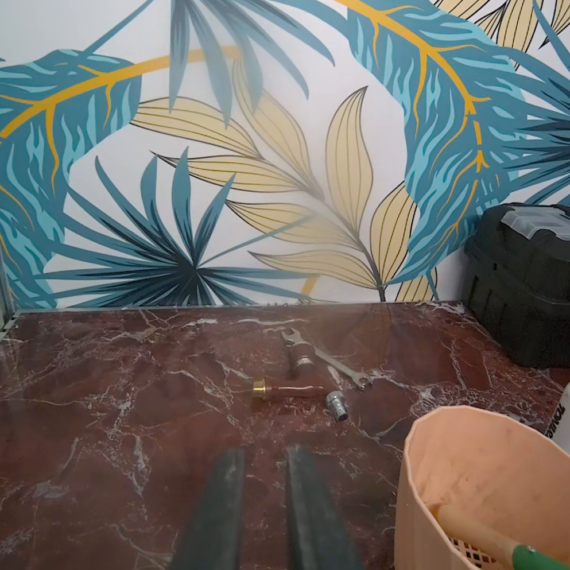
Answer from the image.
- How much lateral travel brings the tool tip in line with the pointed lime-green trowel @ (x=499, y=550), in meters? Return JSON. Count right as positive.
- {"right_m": 0.167}
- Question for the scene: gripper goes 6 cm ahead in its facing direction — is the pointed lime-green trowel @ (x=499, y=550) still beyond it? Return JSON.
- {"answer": true}
